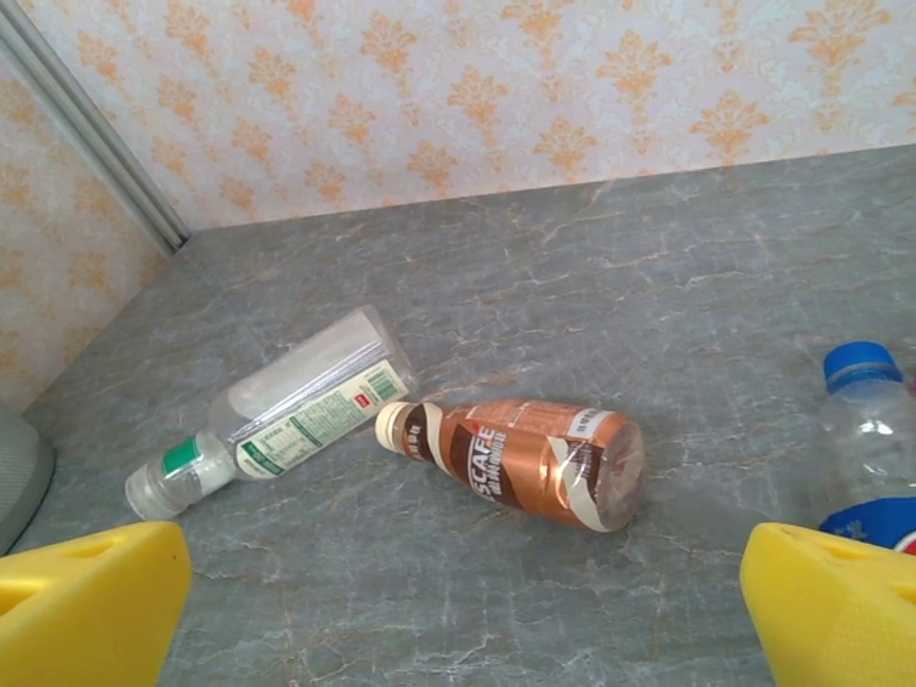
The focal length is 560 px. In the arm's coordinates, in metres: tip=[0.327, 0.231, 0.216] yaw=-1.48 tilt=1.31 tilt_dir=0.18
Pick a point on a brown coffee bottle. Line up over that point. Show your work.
Brown coffee bottle: pixel (530, 458)
Going straight down, the gripper lands: below the image
Gap right in the image ≈ -0.014 m
Gap up in the image ≈ 0.118 m
Image right, in the arm's axes = (cos(yaw), sin(yaw)) = (cos(-1.48), sin(-1.48)) = (0.091, -0.996)
Image up, in the arm's axes = (-sin(yaw), cos(yaw)) = (0.996, 0.091)
Move = gap right × image right + gap up × image up = -0.014 × (0.091, -0.996) + 0.118 × (0.996, 0.091) = (0.116, 0.025) m
Goal = tip + move = (0.327, 0.231) + (0.116, 0.025) = (0.443, 0.256) m
Length of the move = √(0.116² + 0.025²) = 0.119 m
Already lined up (within 0.02 m)? 0.119 ≥ 0.02, so no
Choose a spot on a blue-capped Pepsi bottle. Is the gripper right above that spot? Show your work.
Blue-capped Pepsi bottle: pixel (866, 445)
Going straight down, the gripper lands: below the image
Gap right in the image ≈ 0.132 m
Gap up in the image ≈ 0.105 m
Image right, in the arm's axes = (cos(yaw), sin(yaw)) = (cos(-1.48), sin(-1.48)) = (0.091, -0.996)
Image up, in the arm's axes = (-sin(yaw), cos(yaw)) = (0.996, 0.091)
Move = gap right × image right + gap up × image up = 0.132 × (0.091, -0.996) + 0.105 × (0.996, 0.091) = (0.117, -0.122) m
Goal = tip + move = (0.327, 0.231) + (0.117, -0.122) = (0.444, 0.109) m
Length of the move = √(0.117² + (-0.122)²) = 0.169 m
Lined up (within 0.02 m)? 0.169 ≥ 0.02, so no
